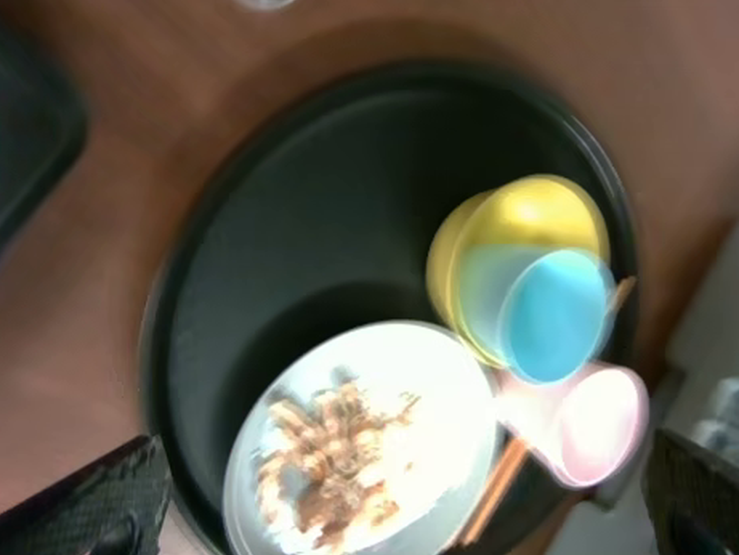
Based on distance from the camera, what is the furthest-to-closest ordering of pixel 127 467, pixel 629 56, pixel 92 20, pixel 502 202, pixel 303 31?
1. pixel 629 56
2. pixel 502 202
3. pixel 303 31
4. pixel 92 20
5. pixel 127 467

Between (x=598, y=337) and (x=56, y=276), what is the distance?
0.945ft

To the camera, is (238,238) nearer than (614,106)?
Yes

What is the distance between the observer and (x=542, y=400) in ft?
1.04

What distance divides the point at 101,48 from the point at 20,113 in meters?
0.05

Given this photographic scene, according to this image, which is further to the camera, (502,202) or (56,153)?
(502,202)

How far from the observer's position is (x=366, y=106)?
0.30m

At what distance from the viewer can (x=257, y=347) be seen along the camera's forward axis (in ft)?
1.00

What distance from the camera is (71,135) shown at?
0.25 metres

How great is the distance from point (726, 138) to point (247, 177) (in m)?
0.43

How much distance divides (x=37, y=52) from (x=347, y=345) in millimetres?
208

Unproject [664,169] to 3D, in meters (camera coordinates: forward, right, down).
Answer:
(0.421, 0.250, -0.092)

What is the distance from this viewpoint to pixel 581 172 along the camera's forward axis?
1.211 feet

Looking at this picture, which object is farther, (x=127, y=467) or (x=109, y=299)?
(x=109, y=299)

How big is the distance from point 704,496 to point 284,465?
0.882 ft

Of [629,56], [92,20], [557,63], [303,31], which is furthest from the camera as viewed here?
[629,56]

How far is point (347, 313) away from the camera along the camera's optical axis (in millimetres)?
323

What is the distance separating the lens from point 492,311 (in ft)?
0.89

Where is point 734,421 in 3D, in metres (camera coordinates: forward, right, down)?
(0.396, 0.296, 0.116)

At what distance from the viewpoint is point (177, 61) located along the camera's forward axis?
26.4cm

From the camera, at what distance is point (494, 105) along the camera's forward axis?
336 millimetres

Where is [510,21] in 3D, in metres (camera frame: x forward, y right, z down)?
(0.335, 0.093, -0.168)

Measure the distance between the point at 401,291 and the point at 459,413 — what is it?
101 millimetres
